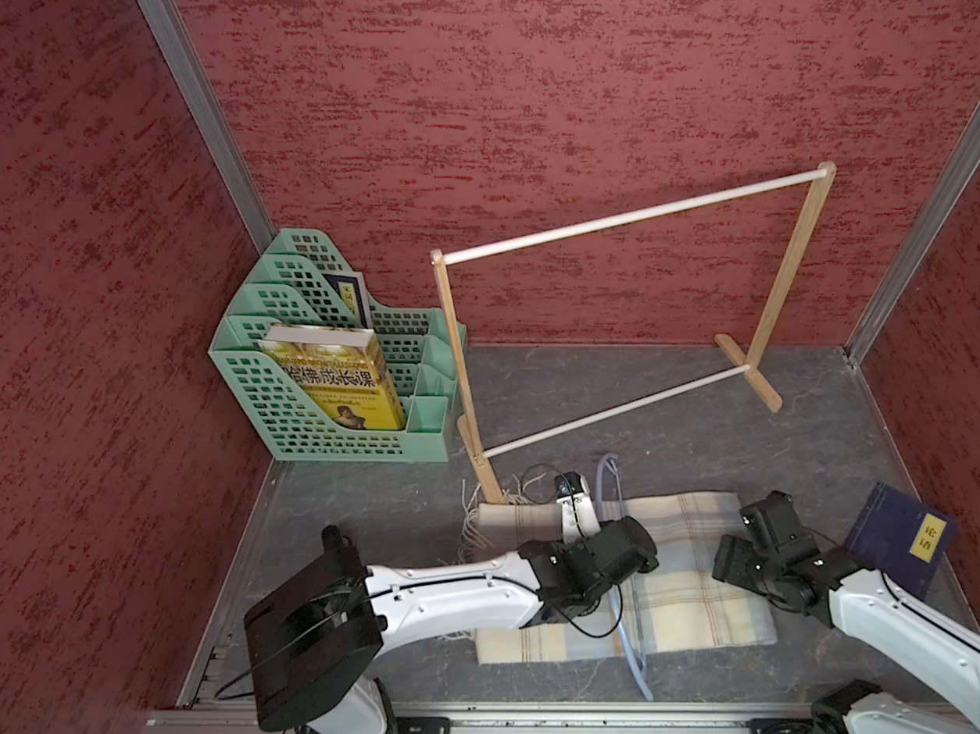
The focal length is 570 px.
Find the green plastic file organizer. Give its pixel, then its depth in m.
(323, 372), 0.901 m
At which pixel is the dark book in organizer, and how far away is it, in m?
(352, 285), 1.102 m
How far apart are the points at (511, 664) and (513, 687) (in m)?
0.032
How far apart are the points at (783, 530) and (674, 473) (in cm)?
35.8
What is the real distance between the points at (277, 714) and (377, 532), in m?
0.541
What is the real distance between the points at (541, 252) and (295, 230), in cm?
45.7
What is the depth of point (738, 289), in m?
1.158
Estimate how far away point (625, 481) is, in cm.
102.7
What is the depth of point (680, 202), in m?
0.783
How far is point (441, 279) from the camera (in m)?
0.705
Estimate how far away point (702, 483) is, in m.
1.025
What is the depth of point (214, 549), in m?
0.921
